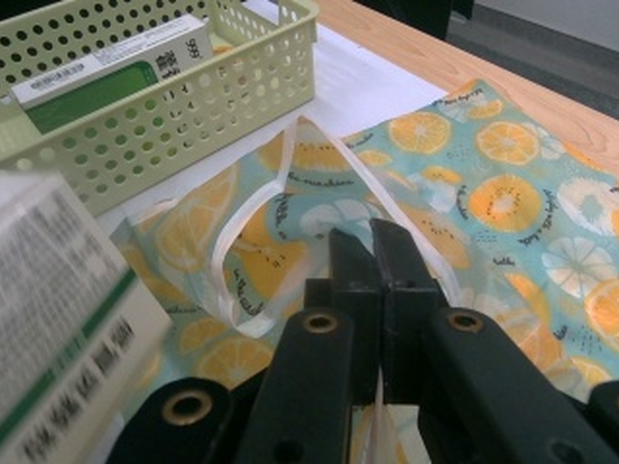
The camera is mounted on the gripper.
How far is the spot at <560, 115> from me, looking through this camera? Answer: Estimated at 15.1 inches.
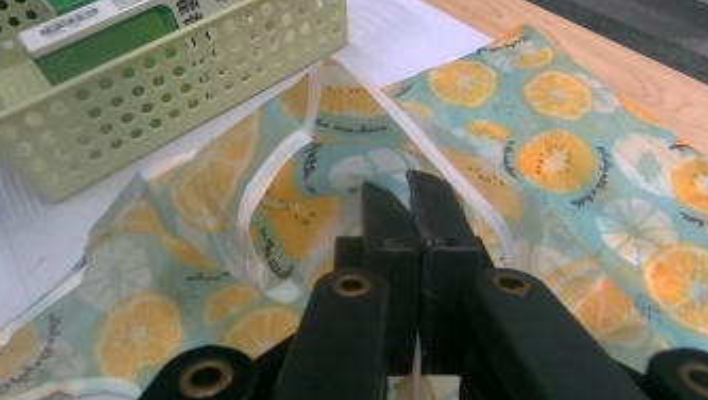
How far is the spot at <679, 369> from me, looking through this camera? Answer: Estimated at 2.2 inches.
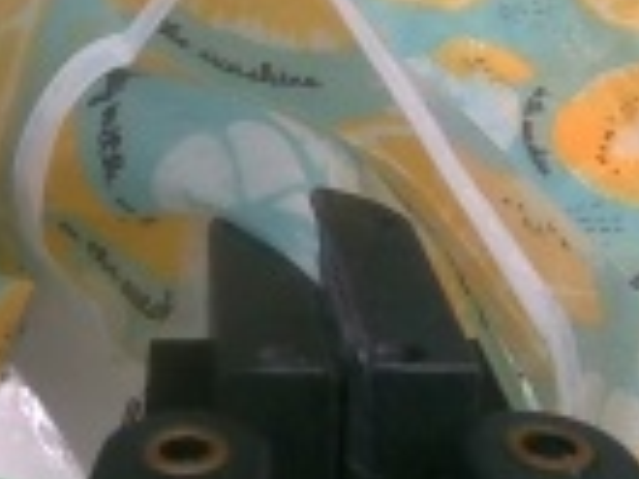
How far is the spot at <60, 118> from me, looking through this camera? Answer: Estimated at 6.0 inches.
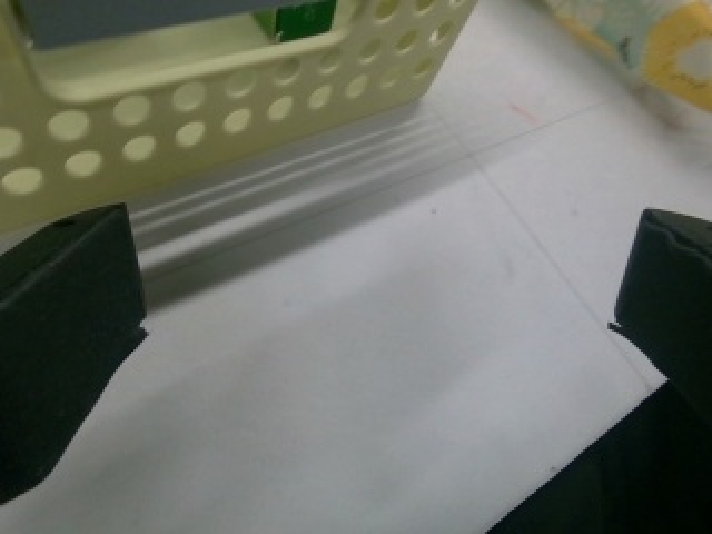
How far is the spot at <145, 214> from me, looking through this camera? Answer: Estimated at 5.9 inches.
